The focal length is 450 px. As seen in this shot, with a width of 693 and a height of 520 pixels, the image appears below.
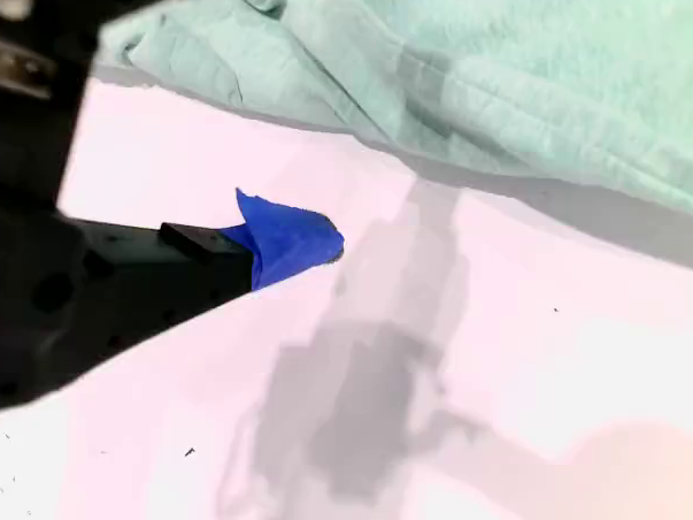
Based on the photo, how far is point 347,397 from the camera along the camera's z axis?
0.14 m

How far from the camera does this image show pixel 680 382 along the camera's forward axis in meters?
0.09

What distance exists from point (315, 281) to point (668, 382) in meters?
0.10

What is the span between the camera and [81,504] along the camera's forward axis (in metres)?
0.20

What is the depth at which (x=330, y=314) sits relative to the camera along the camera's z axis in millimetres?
149

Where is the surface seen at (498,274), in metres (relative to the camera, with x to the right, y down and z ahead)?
(0.041, 0.004, 0.122)

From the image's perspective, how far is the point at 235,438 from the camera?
159mm

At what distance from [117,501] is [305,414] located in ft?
0.35

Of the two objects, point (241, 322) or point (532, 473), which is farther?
point (241, 322)

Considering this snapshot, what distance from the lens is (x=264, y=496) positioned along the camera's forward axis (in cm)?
14.4

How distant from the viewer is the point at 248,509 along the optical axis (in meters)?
0.15

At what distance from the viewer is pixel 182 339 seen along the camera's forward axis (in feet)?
0.62

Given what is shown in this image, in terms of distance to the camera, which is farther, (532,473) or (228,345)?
(228,345)

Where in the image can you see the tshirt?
(502, 78)

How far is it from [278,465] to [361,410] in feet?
0.12

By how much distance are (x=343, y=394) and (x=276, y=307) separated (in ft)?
0.14

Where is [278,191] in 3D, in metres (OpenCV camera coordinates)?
(-0.026, -0.027, 0.179)
